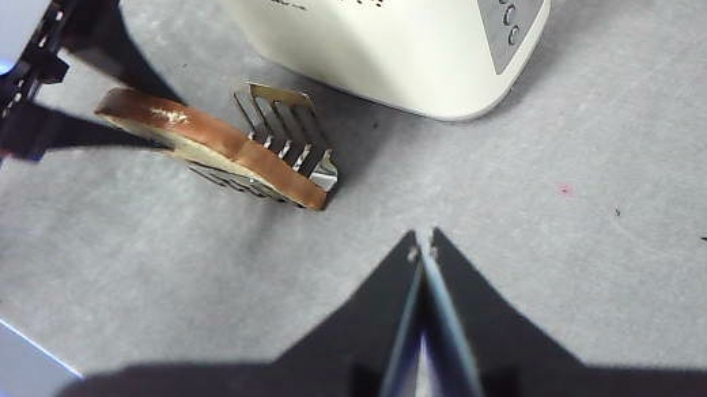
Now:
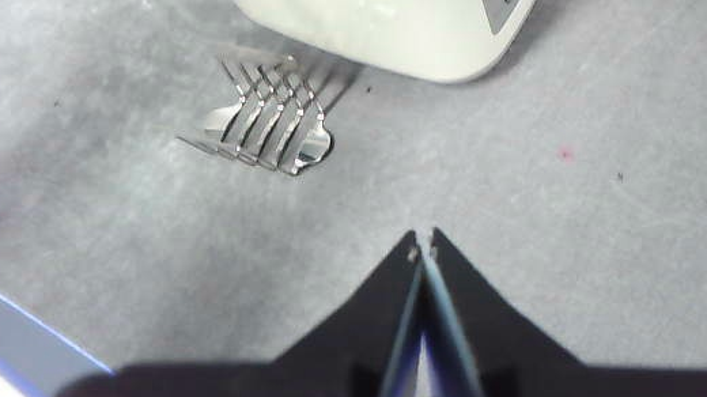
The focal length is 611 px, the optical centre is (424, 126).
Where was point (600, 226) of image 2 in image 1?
[599, 260]
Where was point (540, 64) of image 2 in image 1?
[541, 104]
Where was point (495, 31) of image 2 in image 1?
[499, 72]
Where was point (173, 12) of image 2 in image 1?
[187, 49]
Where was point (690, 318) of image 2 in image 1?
[686, 351]
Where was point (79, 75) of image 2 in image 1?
[92, 107]
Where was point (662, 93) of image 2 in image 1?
[658, 133]
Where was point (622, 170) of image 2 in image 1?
[619, 206]
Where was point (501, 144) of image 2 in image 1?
[503, 180]
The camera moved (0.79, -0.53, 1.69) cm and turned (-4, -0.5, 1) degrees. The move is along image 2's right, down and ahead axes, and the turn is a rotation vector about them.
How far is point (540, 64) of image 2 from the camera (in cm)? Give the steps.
In image 1: (541, 104)
Lens distortion: small
Without the rotation = (541, 104) rotated by (4, 0.5, -1) degrees = (546, 59)
Parallax in x = 546 - 540 = 6 px, too small to triangulate
Estimated depth ≈ 44.1 cm
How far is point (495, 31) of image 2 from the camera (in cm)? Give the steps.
In image 1: (499, 72)
Lens distortion: small
Without the rotation = (499, 72) rotated by (4, 0.5, -1) degrees = (504, 27)
Parallax in x = 504 - 495 = 9 px, too small to triangulate
Estimated depth ≈ 40.4 cm
